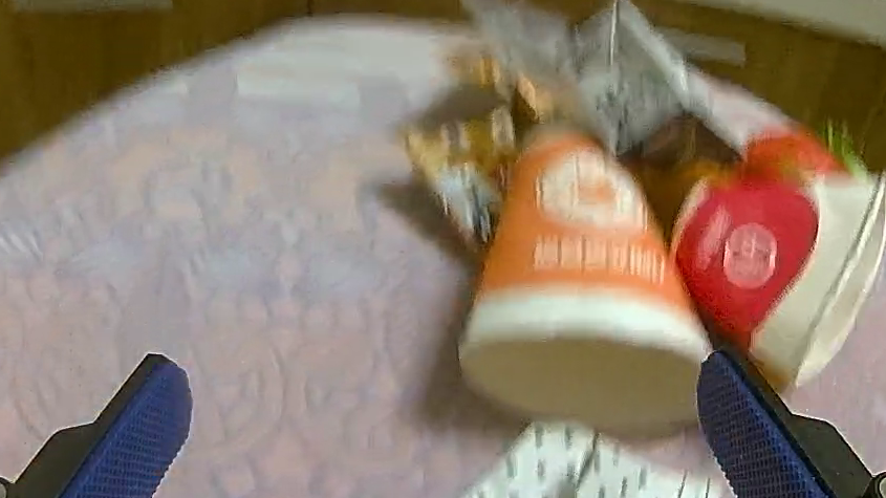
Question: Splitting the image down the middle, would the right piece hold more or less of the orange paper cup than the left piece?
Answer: More.

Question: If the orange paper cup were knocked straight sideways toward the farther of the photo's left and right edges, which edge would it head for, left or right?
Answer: Left.

